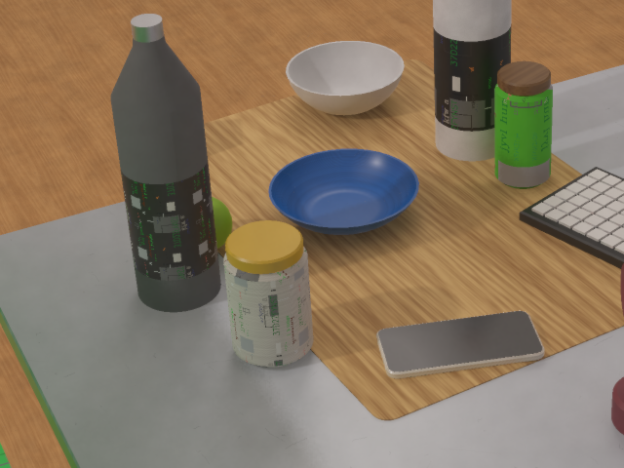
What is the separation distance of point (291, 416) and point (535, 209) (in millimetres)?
410

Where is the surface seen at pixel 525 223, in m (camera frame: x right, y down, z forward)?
(0.233, -0.011, 1.788)

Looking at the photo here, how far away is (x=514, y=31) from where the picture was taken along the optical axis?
353.2cm

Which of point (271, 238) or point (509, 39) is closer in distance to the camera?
point (271, 238)

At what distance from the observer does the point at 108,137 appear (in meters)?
3.242

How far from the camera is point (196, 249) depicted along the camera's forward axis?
5.436ft

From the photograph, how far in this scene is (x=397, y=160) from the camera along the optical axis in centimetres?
184.9

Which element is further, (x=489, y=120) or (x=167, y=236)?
(x=489, y=120)

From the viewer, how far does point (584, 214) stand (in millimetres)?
1766

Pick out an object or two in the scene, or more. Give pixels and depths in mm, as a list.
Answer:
- bottle (165, 174): 1598 mm

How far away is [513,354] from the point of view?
5.189 feet

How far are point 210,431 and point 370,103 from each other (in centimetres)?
58.9

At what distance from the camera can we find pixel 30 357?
1.638 metres

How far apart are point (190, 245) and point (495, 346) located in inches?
12.68

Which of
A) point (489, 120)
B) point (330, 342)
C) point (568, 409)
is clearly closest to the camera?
point (568, 409)

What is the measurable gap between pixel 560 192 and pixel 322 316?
32.5 cm

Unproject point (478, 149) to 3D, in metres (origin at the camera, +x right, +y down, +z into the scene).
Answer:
(0.193, -0.098, 1.897)

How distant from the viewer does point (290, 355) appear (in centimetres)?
158.9
